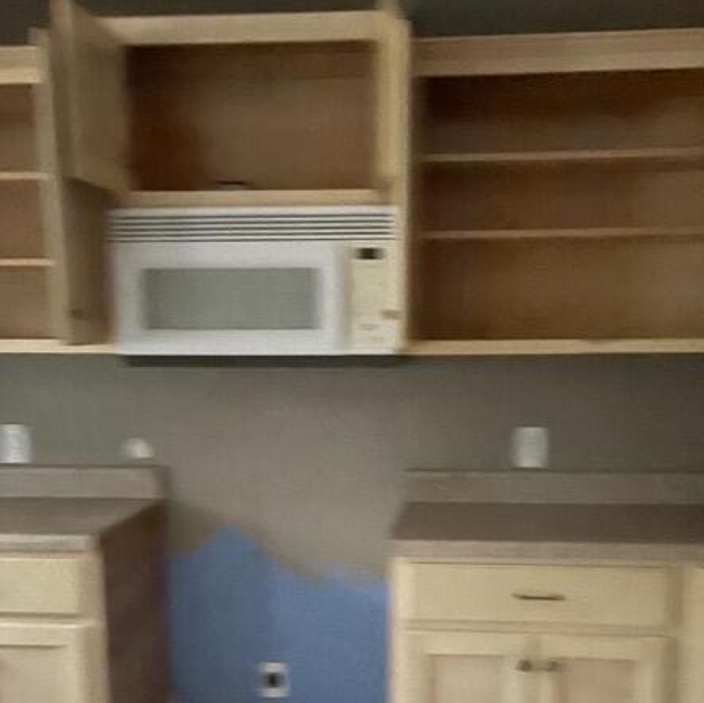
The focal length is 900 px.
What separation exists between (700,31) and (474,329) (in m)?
0.92

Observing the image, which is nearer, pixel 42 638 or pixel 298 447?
pixel 42 638

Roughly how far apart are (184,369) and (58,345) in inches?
16.6

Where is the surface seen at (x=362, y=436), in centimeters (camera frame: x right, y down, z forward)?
(3, 25, 262)

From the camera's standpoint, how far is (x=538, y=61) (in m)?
2.27

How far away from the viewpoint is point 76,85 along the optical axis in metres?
2.15

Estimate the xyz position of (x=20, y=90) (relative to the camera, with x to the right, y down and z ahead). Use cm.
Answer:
(-92, -72, 255)

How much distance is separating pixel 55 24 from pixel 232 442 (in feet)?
3.92

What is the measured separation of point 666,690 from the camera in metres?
2.12

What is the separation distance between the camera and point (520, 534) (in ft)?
7.23

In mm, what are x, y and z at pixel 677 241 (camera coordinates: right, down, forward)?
(880, -297, 2471)

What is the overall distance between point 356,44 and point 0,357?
136cm

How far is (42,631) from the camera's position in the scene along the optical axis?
86.5 inches

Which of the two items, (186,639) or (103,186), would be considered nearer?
(103,186)

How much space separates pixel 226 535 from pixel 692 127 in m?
1.73

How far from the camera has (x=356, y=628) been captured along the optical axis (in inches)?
105

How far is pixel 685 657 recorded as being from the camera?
211 cm

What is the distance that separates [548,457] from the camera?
101 inches

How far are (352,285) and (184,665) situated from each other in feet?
4.30

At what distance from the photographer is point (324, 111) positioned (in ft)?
8.30
